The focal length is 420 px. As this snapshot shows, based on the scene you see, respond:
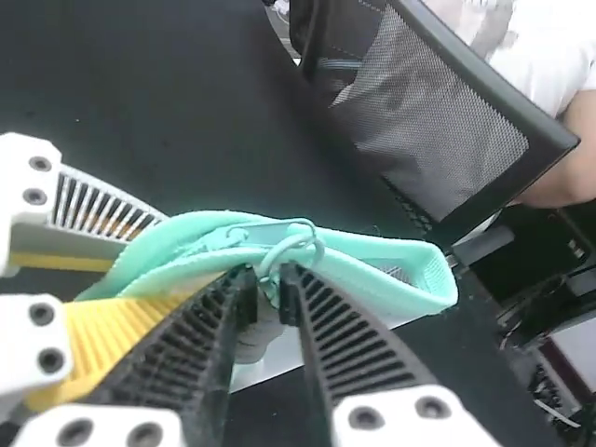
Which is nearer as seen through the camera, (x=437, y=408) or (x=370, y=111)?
(x=437, y=408)

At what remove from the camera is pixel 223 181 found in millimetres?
436

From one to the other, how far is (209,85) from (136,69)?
8.5 centimetres

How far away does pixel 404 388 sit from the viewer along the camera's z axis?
3.15 inches

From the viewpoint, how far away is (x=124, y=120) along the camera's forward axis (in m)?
0.426

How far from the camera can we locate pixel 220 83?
529 mm

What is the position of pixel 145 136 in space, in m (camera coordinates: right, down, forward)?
(-0.147, -0.081, 0.425)

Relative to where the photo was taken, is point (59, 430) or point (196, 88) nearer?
point (59, 430)

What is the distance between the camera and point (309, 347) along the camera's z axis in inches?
3.76

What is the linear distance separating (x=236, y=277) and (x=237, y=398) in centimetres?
22.6

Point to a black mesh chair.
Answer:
(437, 120)

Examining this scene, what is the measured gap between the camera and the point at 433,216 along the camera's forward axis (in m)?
0.688

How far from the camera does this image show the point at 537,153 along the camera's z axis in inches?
20.27

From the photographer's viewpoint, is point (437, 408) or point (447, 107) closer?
point (437, 408)

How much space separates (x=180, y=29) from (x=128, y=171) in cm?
26.4

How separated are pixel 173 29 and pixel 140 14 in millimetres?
43

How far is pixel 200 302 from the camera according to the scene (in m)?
0.107

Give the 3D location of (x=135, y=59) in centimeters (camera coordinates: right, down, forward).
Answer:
(-17.9, -18.1, 48.5)
